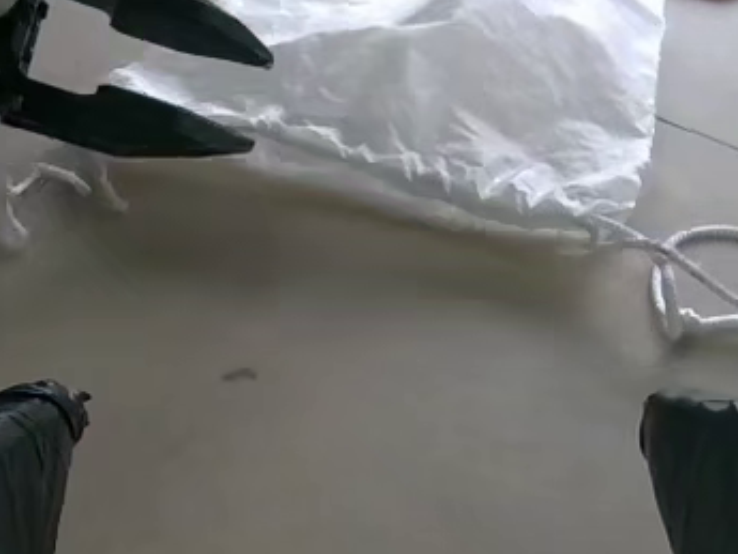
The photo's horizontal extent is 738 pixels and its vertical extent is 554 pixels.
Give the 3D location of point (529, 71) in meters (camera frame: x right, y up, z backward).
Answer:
(0.053, 0.070, -0.305)

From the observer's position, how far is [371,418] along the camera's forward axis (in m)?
0.21

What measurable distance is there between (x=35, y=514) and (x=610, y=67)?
27.5 cm

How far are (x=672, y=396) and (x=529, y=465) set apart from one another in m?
0.10

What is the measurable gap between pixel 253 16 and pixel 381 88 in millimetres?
73

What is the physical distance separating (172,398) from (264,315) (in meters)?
0.04

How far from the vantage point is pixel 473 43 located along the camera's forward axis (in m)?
0.31

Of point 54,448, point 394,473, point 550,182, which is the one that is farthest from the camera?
point 550,182

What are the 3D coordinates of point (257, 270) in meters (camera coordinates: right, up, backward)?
(-0.034, 0.002, -0.252)

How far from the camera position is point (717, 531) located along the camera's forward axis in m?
0.09

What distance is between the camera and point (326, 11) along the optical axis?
1.106 feet

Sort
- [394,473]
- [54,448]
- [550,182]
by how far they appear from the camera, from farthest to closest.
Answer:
[550,182], [394,473], [54,448]

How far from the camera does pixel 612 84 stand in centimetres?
30.5

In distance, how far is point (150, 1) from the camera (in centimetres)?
25.9

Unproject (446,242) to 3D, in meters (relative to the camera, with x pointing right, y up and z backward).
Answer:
(0.022, 0.010, -0.271)

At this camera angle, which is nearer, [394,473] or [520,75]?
[394,473]

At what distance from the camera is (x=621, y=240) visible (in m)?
0.26

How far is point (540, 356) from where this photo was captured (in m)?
0.23

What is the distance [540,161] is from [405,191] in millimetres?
46

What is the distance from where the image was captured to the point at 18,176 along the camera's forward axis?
0.913ft

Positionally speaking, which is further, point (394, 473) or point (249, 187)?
point (249, 187)

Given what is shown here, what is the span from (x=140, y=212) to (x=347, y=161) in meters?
0.07
